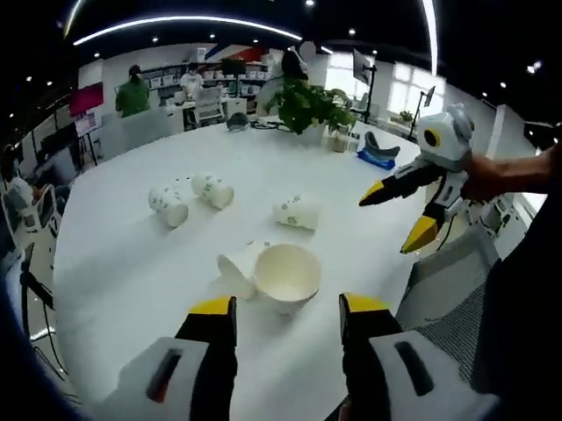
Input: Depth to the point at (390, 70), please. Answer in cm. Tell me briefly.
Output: Close to 351cm.
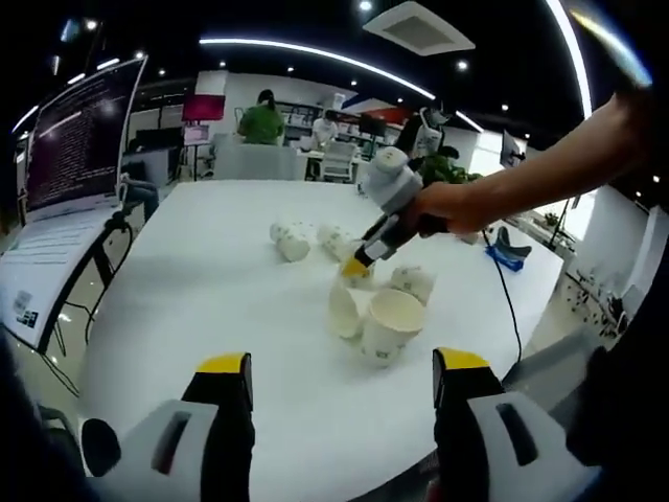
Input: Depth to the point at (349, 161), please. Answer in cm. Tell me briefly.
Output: Close to 306cm.
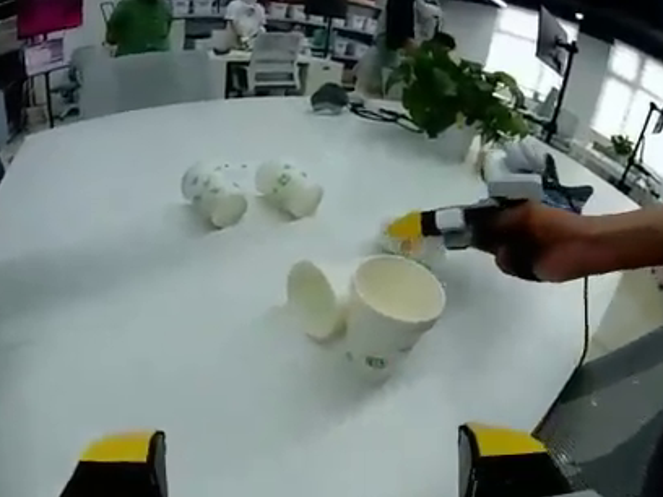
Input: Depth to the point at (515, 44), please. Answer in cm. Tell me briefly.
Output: Close to 448cm.
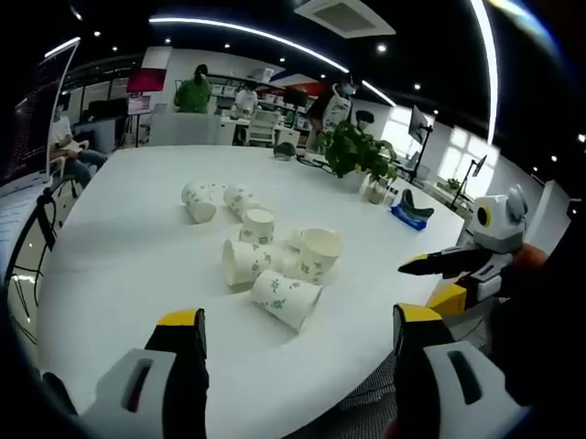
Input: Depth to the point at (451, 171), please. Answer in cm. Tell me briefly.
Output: Close to 389cm.
